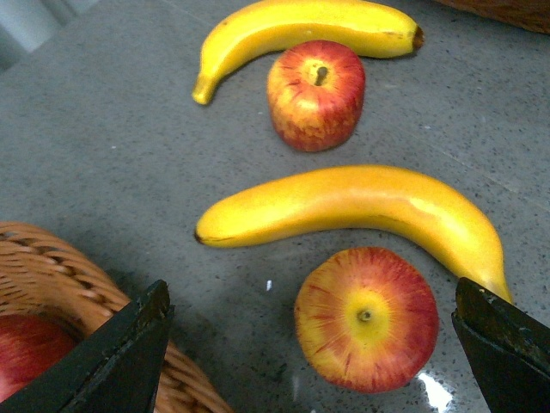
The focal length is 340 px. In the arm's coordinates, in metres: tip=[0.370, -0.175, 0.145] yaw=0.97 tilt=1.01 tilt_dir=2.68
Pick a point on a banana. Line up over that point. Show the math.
Banana: at (406, 202)
Going straight down, the gripper lands at: (320, 318)
Error right in the image ≈ 0.051 m
Error up in the image ≈ 0.069 m
Image right, in the arm's axes = (cos(yaw), sin(yaw)) = (cos(0.97), sin(0.97)) = (0.565, 0.825)
Image up, in the arm's axes = (-sin(yaw), cos(yaw)) = (-0.825, 0.565)
Move = error right * image right + error up * image up = 0.051 * (0.565, 0.825) + 0.069 * (-0.825, 0.565) = (-0.028, 0.081) m
Goal = tip + move = (0.370, -0.175) + (-0.028, 0.081) = (0.342, -0.094) m
Length of the move = sqrt((-0.028)^2 + 0.081^2) = 0.086 m
Already lined up (within 0.02 m)? 0.086 >= 0.02, so no
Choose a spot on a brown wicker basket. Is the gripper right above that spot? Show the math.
Brown wicker basket: at (48, 279)
Going straight down, the gripper lands at: (320, 318)
Error right in the image ≈ -0.158 m
Error up in the image ≈ 0.027 m
Image right, in the arm's axes = (cos(yaw), sin(yaw)) = (cos(0.97), sin(0.97)) = (0.565, 0.825)
Image up, in the arm's axes = (-sin(yaw), cos(yaw)) = (-0.825, 0.565)
Move = error right * image right + error up * image up = -0.158 * (0.565, 0.825) + 0.027 * (-0.825, 0.565) = (-0.112, -0.115) m
Goal = tip + move = (0.370, -0.175) + (-0.112, -0.115) = (0.258, -0.290) m
Length of the move = sqrt((-0.112)^2 + (-0.115)^2) = 0.161 m
Lined up (within 0.02 m)? 0.161 >= 0.02, so no
